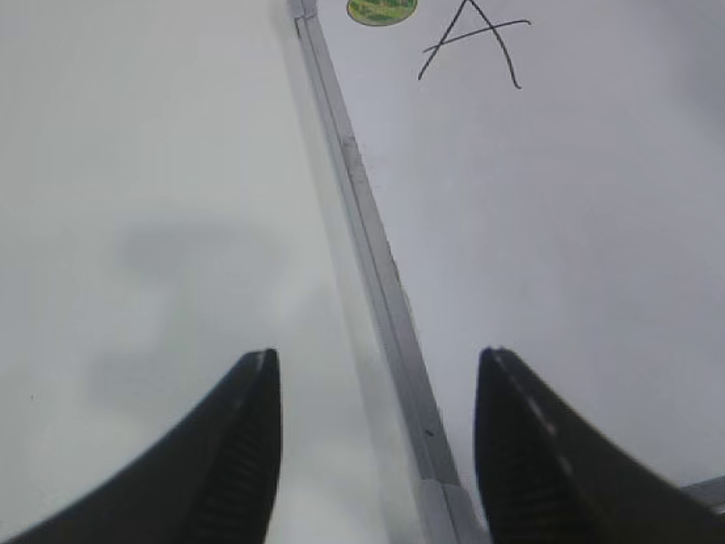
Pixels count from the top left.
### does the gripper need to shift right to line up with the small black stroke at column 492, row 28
yes

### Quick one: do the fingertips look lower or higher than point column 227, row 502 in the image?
higher

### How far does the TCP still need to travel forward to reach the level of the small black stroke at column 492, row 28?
16 inches

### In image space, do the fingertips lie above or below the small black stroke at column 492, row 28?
below

